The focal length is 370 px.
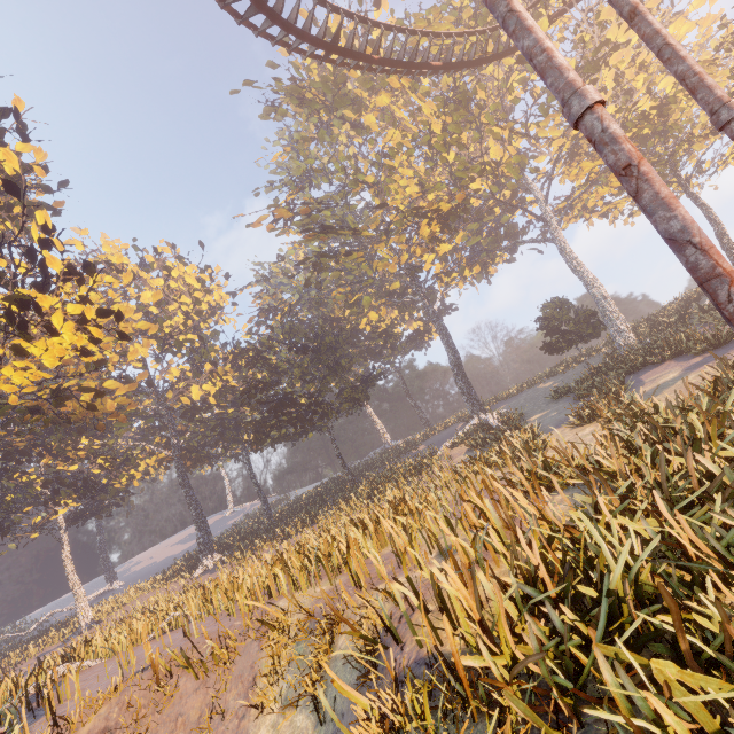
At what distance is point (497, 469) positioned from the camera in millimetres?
16750

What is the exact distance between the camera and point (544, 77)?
2455mm

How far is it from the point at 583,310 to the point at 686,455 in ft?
93.9

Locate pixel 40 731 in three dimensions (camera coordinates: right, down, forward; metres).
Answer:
(-7.47, 8.34, 8.41)

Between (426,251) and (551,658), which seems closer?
(551,658)

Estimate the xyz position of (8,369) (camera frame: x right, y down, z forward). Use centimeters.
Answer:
(-1567, 13, 1605)

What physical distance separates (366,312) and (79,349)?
31046 millimetres

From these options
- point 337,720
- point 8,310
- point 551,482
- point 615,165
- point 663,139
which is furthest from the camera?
point 663,139

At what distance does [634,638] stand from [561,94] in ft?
14.7

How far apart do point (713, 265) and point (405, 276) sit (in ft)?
177

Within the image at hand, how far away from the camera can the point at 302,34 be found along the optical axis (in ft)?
50.1

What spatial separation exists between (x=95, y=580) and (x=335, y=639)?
91431 mm

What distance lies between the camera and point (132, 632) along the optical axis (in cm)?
1633

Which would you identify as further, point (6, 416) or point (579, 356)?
point (579, 356)

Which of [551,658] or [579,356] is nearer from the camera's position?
[551,658]

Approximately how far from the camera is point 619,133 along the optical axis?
87.0 inches

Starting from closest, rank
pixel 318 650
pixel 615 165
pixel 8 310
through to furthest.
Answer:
pixel 615 165
pixel 318 650
pixel 8 310

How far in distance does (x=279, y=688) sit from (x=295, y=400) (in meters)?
24.5

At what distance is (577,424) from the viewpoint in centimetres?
1658

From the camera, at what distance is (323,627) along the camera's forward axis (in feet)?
25.6

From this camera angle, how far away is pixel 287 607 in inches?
366

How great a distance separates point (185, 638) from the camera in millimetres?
11484

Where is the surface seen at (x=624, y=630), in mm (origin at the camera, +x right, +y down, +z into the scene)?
(2423, 2477, 3453)
